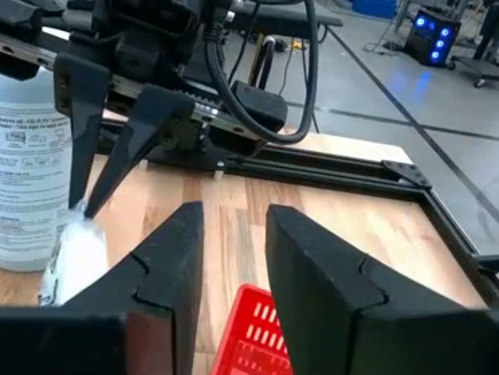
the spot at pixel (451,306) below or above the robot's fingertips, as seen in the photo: below
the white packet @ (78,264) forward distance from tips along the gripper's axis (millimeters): 77
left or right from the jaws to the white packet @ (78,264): left
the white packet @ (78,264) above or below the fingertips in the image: below
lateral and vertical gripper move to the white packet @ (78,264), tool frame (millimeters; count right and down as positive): (-65, 70)
